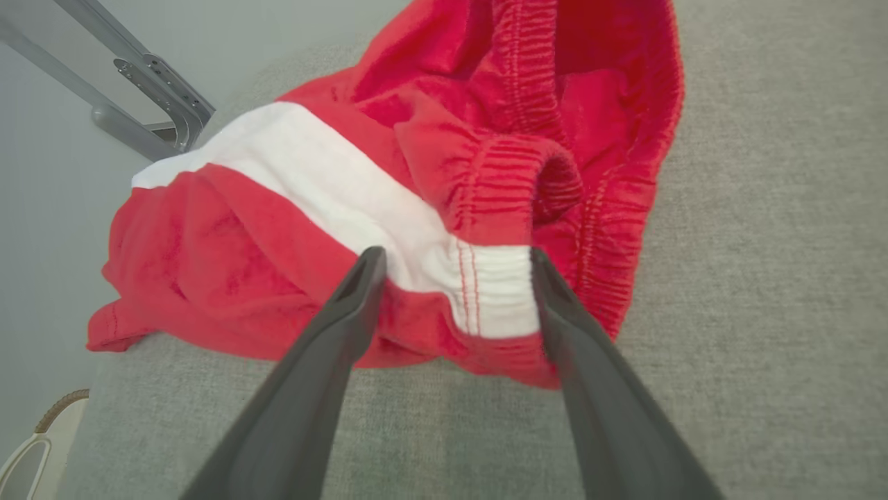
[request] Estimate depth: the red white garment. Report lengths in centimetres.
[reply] roughly 12.5 centimetres
